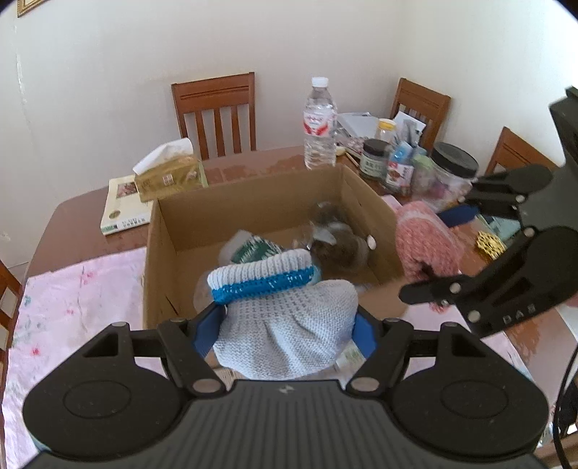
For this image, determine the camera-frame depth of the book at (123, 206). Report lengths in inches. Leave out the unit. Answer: 18.7
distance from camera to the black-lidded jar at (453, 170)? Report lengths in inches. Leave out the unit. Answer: 14.3
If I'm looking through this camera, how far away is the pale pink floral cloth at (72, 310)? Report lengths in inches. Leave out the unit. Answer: 12.1
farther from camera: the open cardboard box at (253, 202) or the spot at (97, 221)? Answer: spot at (97, 221)
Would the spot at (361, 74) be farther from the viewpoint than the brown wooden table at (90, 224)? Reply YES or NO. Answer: YES.
